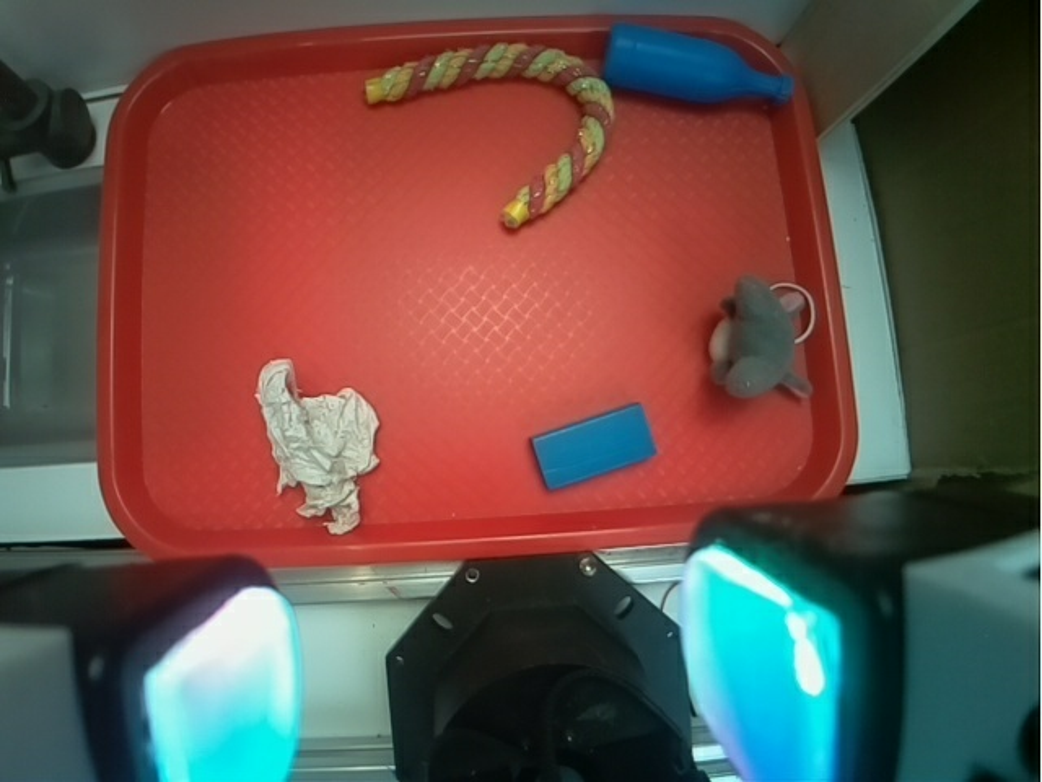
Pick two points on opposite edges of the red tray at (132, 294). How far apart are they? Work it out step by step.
Actual size: about 40.0 cm
Opposite edges: (98, 313), (835, 265)
Size in pixels = sqrt((835 - 98)^2 + (313 - 265)^2) = 739 px
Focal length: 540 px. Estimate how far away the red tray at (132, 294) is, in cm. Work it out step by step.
Depth = focal length * actual size / size in pixels = 540 * 40.0 / 739 = 29.2 cm
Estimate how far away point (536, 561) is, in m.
0.27
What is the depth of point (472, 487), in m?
0.28
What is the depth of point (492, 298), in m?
0.29
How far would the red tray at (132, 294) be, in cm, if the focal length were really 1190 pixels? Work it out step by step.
Depth = focal length * actual size / size in pixels = 1190 * 40.0 / 739 = 64.4 cm
